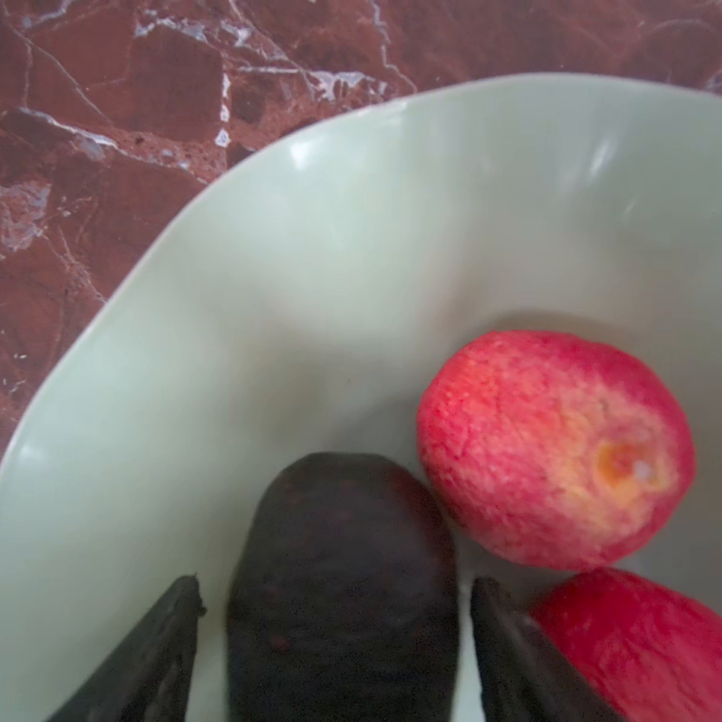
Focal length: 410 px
If the fruit bowl seen at (683, 227) were slid sideways to the nearer side edge of the photo, which edge would it reach, right or left?
(a) right
(b) left
a
Pushed sideways the long way to the frame's border, which border does the fruit bowl seen at (683, 227) hit, right or left?
(a) right
(b) left
b
